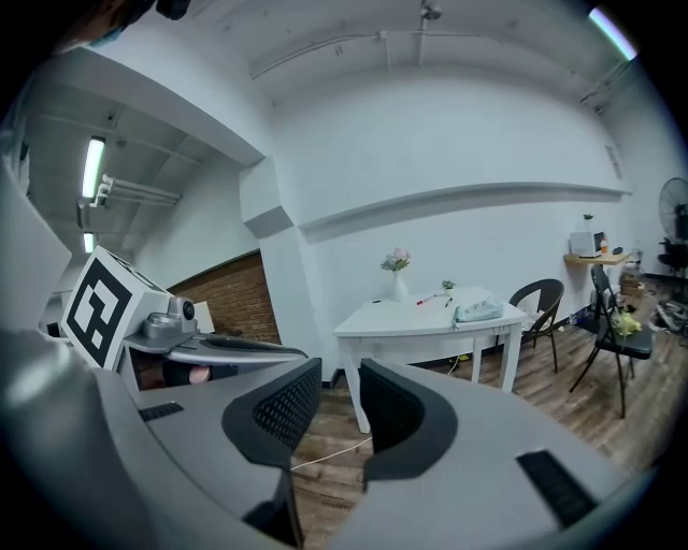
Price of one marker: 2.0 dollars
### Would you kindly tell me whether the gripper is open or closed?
The gripper is open, with a gap between its two fingers.

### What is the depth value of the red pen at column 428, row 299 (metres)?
around 0.908 metres

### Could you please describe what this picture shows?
A wide-angle view from a gripper shows a room with white walls and a wood-look floor, with a white table holding a vase of flowers and a few small items, dark chairs to the right, and a black-and-white marker on the left.

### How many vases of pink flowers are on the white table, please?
Just one

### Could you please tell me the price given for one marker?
2.0 dollars

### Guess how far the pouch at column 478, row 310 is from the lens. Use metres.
around 0.481 metres

